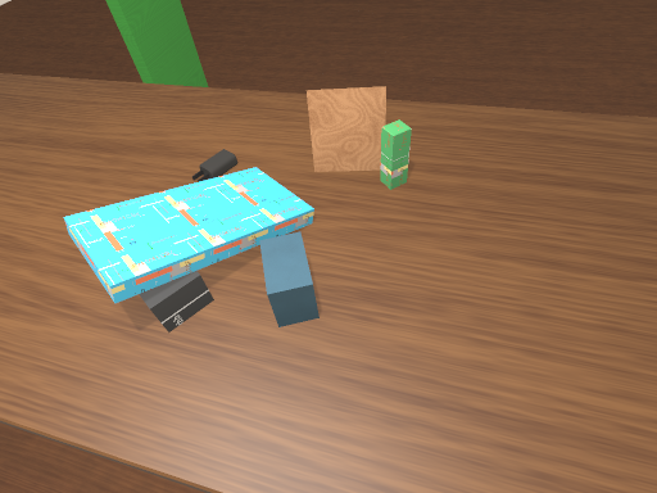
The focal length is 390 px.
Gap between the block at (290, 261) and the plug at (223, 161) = 7 inches
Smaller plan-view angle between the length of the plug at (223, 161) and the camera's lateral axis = 50°
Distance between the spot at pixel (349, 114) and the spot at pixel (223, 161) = 7 inches
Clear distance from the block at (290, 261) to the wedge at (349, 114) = 6 inches
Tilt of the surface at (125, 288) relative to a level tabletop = 89°
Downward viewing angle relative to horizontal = 49°
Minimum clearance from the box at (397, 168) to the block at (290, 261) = 6 inches
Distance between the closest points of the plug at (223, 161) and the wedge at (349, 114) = 4 inches
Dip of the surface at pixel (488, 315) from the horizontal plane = 0°
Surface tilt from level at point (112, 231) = 17°
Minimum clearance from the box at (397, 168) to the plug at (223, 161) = 8 inches
